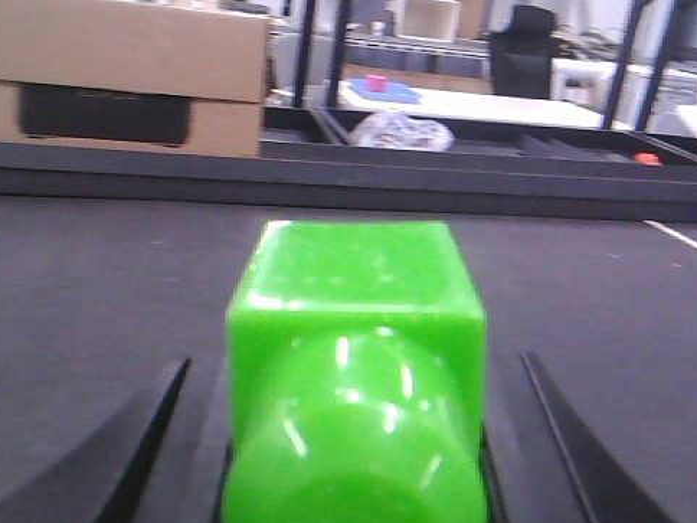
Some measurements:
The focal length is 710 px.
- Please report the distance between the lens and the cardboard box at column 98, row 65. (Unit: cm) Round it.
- 97 cm.
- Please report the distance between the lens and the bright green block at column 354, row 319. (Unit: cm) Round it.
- 10 cm.
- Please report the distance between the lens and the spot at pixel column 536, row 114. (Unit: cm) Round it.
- 247 cm.
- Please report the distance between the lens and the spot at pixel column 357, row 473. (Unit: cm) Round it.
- 8 cm.
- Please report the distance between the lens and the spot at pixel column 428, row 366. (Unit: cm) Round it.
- 9 cm.
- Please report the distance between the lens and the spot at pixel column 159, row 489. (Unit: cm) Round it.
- 9 cm.
